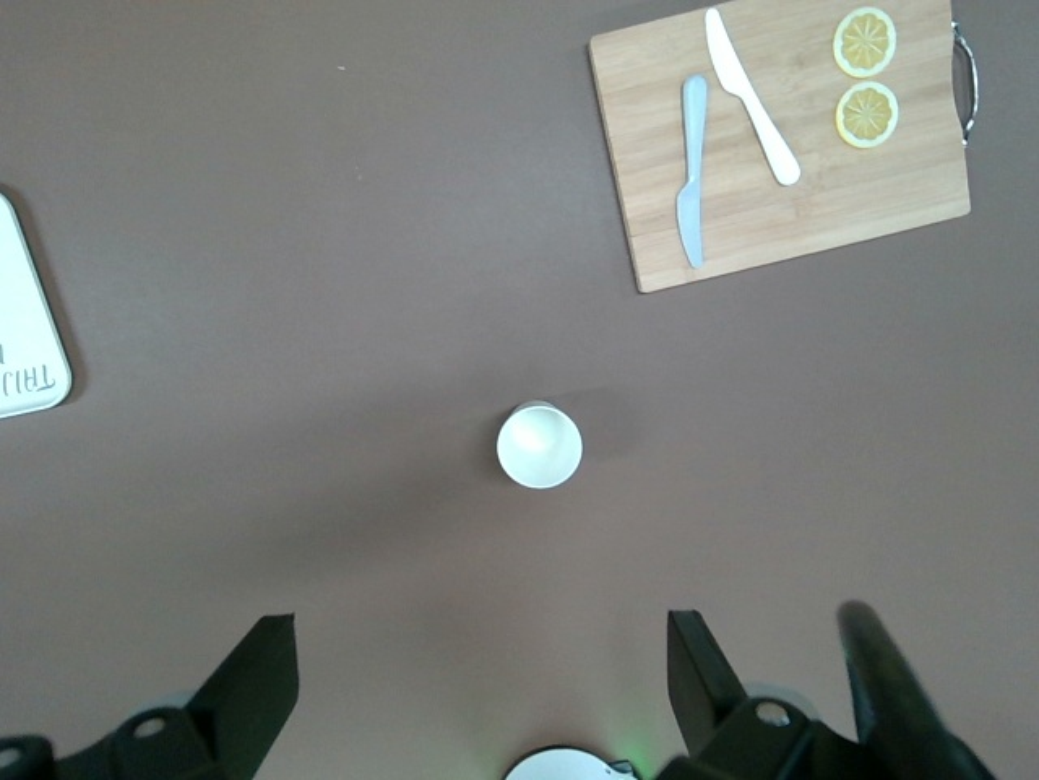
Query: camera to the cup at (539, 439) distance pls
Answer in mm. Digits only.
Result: 575
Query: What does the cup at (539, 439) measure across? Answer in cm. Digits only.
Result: 8
